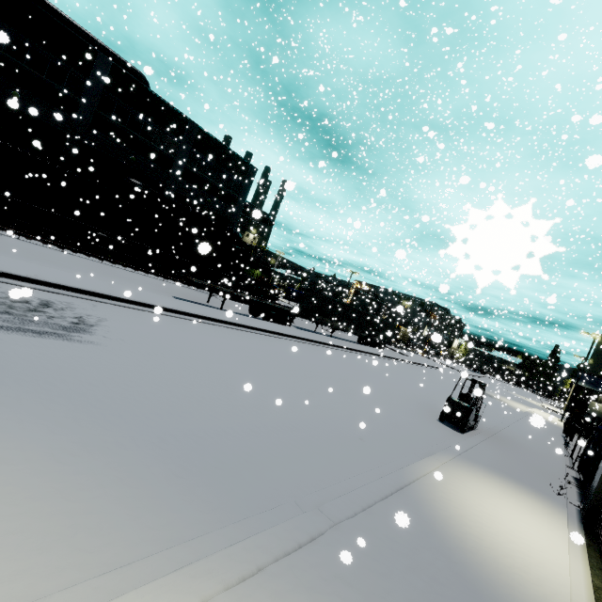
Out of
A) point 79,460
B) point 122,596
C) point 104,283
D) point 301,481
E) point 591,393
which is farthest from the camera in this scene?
point 591,393

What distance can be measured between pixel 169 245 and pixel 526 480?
27.8 meters

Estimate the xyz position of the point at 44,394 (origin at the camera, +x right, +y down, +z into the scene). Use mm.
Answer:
(-4158, 1518, 4883)

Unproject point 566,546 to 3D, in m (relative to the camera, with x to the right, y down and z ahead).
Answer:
(5.26, 4.85, 5.96)

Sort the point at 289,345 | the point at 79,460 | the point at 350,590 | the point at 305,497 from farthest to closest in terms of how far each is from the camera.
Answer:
the point at 289,345
the point at 305,497
the point at 79,460
the point at 350,590

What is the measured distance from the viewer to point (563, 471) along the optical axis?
38.4 ft

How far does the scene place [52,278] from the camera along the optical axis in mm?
11031

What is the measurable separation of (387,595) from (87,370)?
20.7 ft

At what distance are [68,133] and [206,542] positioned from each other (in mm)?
31712

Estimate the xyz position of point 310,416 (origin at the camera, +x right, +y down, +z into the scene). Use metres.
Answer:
(0.27, 3.16, 8.24)

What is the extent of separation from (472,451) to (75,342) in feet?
39.2

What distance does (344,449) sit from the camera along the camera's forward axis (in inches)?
278

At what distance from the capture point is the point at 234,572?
2.88 meters

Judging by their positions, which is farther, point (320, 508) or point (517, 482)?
point (517, 482)

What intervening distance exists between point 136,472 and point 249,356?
26.0 feet

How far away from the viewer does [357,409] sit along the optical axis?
10438mm

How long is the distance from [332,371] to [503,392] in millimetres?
45643

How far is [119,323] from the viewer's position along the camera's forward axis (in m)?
9.88

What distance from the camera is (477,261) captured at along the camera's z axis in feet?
1.61

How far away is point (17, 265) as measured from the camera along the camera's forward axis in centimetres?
1099

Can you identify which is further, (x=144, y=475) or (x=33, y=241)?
(x=33, y=241)

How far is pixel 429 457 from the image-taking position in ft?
25.4

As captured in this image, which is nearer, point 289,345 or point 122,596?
point 122,596
